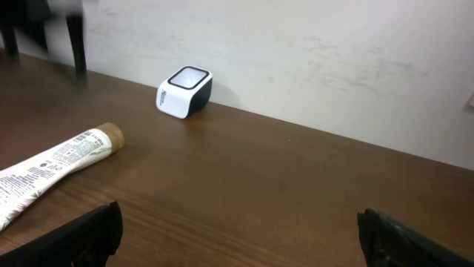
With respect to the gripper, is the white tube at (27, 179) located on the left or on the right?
The answer is left.
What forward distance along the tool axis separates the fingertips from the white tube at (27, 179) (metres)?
Around 0.149 metres to go.
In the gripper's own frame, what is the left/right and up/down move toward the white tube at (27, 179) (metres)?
Shift 0.236 metres left and 0.088 metres down.
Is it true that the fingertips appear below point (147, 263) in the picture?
No.
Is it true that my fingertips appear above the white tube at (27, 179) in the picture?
No.
